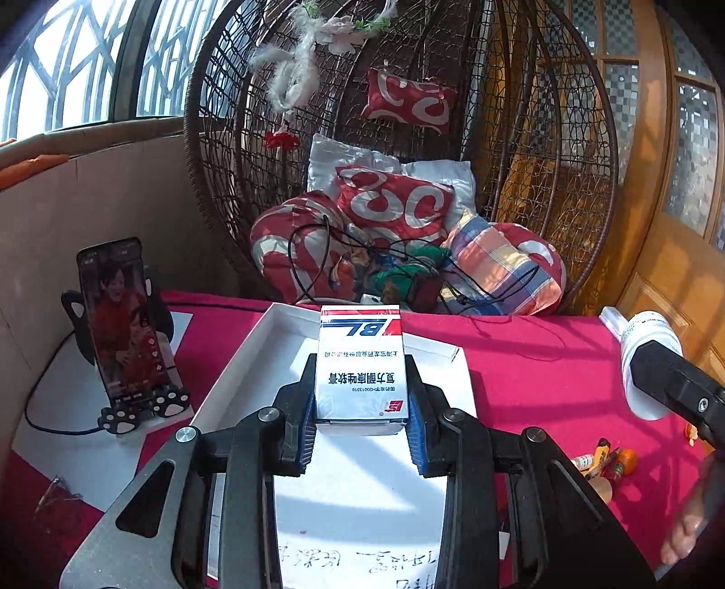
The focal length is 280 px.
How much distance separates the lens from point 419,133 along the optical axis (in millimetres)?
867

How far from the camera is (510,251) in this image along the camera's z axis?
1.898 feet

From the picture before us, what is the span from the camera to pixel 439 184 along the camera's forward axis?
0.829 m

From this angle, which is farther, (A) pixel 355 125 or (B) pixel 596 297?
(A) pixel 355 125

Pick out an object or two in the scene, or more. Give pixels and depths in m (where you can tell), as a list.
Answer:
- red desk (544,363): 0.387 m
- white medicine box (361,367): 0.096 m
- orange (626,460)
- white pill bottle (650,330)
- white tray (236,384): 0.265 m
- phone (119,318): 0.185 m

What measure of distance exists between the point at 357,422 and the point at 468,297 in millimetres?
547

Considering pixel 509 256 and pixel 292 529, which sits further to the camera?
pixel 509 256

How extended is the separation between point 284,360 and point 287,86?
51.5cm

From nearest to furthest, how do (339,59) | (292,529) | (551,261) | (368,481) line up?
(292,529) → (368,481) → (551,261) → (339,59)

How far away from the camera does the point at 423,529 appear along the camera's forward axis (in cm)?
17.5

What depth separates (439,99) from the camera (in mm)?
716

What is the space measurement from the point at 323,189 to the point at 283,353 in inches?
22.17

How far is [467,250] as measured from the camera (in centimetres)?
68.0

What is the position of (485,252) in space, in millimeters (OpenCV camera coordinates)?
(308, -107, 628)

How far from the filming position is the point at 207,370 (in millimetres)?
279

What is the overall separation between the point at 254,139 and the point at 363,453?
0.658m

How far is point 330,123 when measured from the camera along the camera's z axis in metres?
0.789

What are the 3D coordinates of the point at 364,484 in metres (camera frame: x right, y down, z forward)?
(0.005, 0.170, 0.210)
